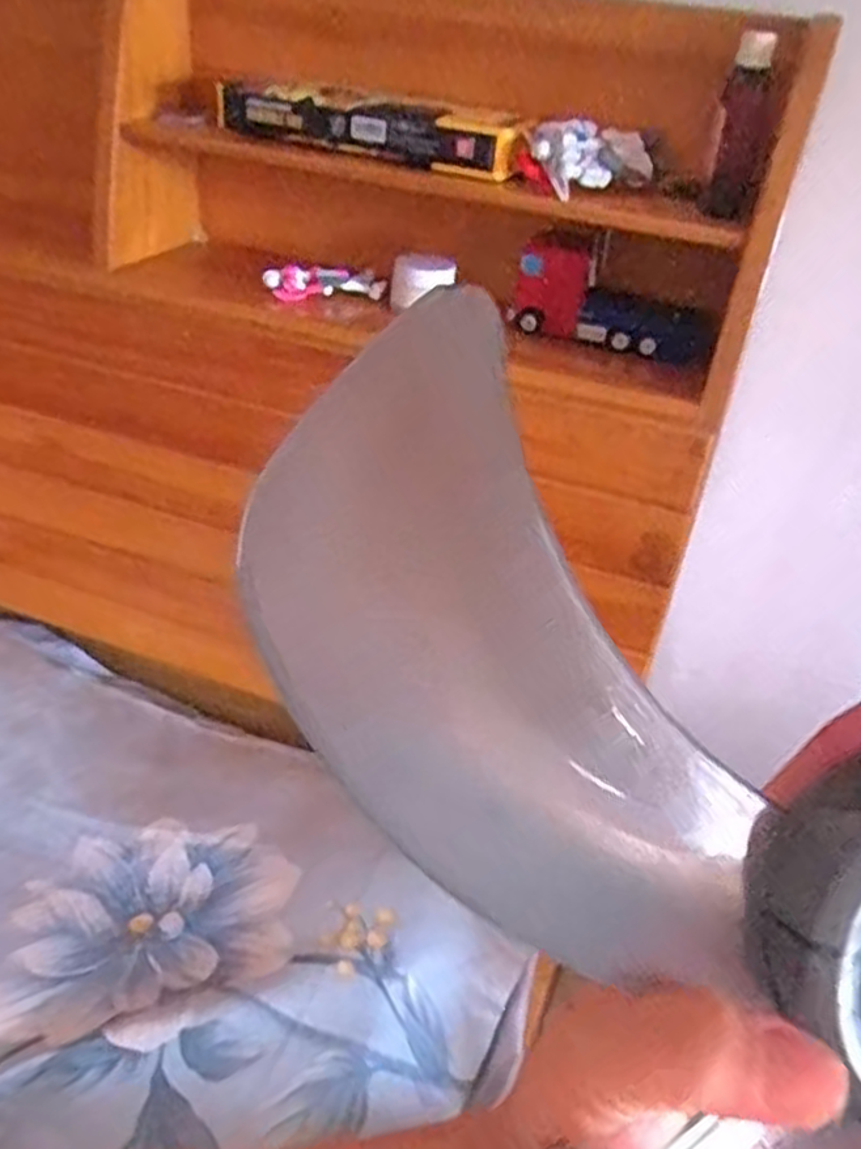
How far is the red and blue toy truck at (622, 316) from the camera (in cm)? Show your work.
Edge pixels: (515, 282), (714, 325)
Actual size ≈ 16.6 cm
Size in pixels = √((714 − 515)² + (325 − 282)²) = 204 px
Focal length ≈ 900 px
Distance from the camera = focal length × actual size / size in pixels = 900 × 16.6 / 204 = 73.2 cm
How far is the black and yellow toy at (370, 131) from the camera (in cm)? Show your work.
Edge pixels: (216, 101), (519, 152)
Actual size ≈ 25.1 cm
Size in pixels = √((519 − 216)² + (152 − 101)²) = 307 px
Distance from the camera = focal length × actual size / size in pixels = 900 × 25.1 / 307 = 73.6 cm
